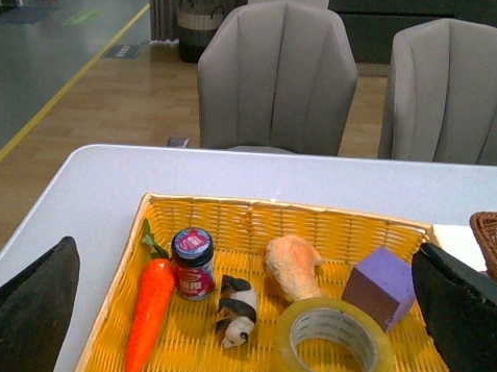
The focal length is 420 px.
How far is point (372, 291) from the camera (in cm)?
43.9
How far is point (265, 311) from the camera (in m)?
0.48
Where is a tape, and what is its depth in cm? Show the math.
Location: (332, 320)
Edge pixels: (271, 354), (393, 354)
Size in pixels = 393 − 271 = 122 px
True size ≈ 11.1 cm
Distance = focal length × true size / size in pixels = 420 × 11.1 / 122 = 38.2 cm
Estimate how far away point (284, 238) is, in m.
0.51
